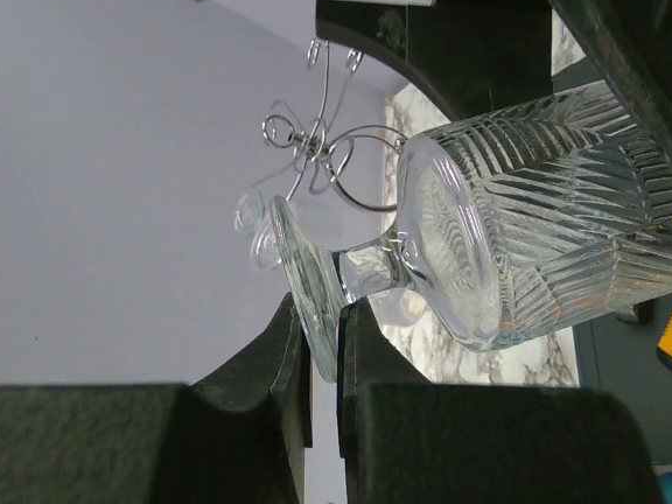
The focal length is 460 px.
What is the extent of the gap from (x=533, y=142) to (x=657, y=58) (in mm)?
29

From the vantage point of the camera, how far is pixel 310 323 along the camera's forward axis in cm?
11.4

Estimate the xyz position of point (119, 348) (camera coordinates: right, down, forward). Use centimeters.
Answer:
(-27.8, 12.3, 59.4)

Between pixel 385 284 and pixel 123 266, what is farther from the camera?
pixel 123 266

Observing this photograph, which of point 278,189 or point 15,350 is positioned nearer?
point 15,350

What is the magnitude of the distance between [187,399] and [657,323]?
18.23 inches

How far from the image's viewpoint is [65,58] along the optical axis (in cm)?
66.4

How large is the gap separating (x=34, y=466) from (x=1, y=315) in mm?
628

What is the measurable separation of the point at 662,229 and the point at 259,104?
0.795m

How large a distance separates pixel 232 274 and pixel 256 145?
0.239m

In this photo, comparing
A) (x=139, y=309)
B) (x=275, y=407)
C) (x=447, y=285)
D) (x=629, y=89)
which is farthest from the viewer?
(x=139, y=309)

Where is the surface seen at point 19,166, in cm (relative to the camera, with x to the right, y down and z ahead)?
(-40.6, -11.0, 59.3)

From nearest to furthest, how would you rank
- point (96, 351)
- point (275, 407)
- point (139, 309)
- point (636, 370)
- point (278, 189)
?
point (275, 407) → point (636, 370) → point (96, 351) → point (139, 309) → point (278, 189)

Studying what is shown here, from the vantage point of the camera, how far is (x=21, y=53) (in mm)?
634

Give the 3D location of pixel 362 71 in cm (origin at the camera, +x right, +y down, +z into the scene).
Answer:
(5.6, -38.5, 96.9)

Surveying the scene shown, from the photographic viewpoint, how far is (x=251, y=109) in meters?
0.815

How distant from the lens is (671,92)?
0.092 meters

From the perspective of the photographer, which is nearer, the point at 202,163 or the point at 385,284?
the point at 385,284

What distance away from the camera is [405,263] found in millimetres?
134

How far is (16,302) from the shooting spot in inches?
21.61

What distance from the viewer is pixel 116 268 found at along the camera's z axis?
2.033 feet

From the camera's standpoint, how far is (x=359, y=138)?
0.941 meters

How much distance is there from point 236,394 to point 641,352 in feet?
1.439
